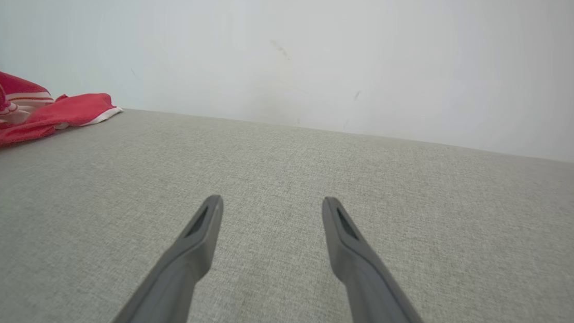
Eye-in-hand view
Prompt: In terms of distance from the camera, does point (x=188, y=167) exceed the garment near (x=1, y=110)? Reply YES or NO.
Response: NO

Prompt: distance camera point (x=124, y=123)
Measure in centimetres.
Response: 36.8 cm

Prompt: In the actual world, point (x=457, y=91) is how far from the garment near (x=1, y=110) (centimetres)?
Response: 68.8 cm

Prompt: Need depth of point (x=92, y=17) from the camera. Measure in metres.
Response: 0.596 m

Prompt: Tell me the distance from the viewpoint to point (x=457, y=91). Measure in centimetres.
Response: 44.3 cm

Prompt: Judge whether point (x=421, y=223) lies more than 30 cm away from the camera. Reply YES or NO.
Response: NO

